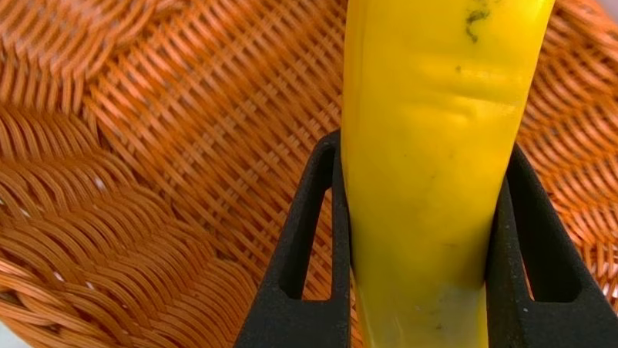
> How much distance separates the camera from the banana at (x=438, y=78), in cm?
7.6 centimeters.
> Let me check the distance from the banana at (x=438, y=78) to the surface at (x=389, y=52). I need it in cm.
0.9 centimeters.
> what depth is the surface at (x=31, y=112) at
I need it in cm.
19.0 centimeters.
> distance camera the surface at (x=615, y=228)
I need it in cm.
21.4 centimeters.
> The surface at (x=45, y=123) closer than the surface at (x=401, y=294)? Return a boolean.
False
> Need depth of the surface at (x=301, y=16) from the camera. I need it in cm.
23.1 centimeters.
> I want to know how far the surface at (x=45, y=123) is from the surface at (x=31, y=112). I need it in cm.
0.6 centimeters.
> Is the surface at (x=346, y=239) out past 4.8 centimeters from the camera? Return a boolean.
True
